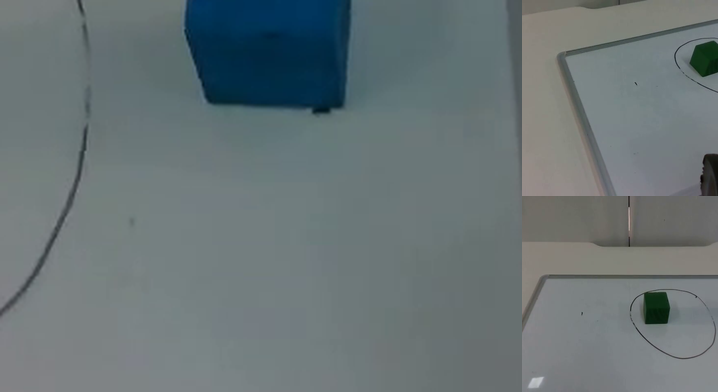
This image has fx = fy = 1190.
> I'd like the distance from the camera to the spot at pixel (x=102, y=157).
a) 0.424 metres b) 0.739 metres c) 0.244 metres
a
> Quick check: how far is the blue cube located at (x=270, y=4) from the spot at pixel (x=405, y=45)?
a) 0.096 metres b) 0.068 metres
b
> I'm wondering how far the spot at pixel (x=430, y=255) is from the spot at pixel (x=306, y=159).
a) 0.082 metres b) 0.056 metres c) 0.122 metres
b
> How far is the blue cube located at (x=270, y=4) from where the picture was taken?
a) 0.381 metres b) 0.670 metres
a
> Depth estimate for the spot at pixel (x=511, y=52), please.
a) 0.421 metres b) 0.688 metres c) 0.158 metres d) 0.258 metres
a
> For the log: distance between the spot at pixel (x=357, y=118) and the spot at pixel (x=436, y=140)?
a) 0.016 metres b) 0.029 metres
b
